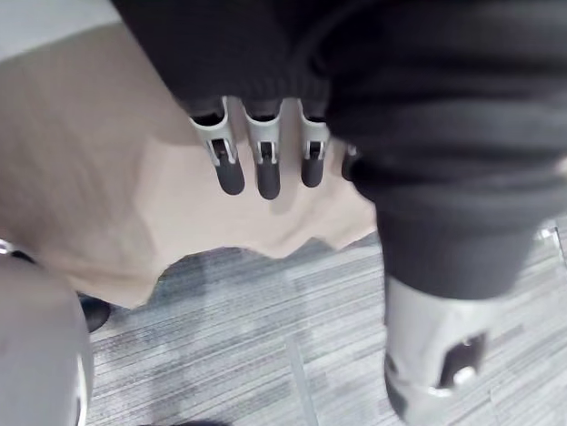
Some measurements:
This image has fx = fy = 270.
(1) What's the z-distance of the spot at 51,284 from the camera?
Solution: In this image, the depth of the spot at 51,284 is roughly 17.7 cm.
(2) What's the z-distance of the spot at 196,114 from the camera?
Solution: In this image, the depth of the spot at 196,114 is roughly 10.2 cm.
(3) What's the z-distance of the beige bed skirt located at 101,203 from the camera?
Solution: In this image, the depth of the beige bed skirt located at 101,203 is roughly 13.0 cm.
